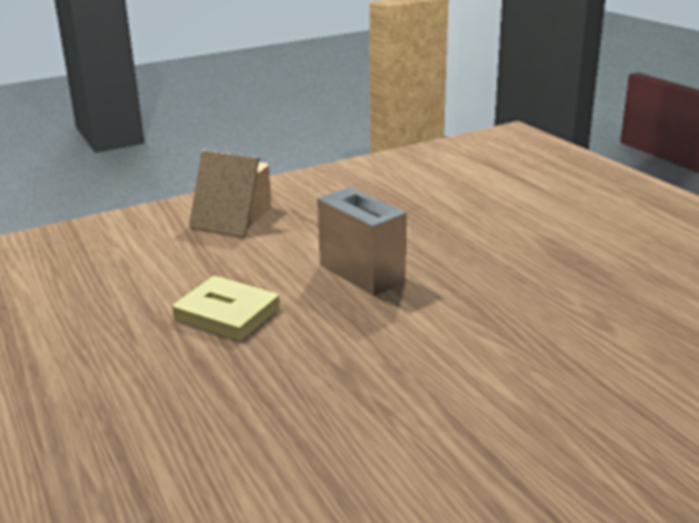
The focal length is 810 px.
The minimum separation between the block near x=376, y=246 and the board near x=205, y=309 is 0.065 m.
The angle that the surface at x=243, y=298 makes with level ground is 1 deg.
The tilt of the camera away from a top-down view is 62 deg.
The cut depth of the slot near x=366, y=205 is 0.008 m.
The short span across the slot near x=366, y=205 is 0.016 m.
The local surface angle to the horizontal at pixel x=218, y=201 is 61 deg.
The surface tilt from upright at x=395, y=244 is 0 deg.
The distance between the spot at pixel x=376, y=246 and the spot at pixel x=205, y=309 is 0.136 m.
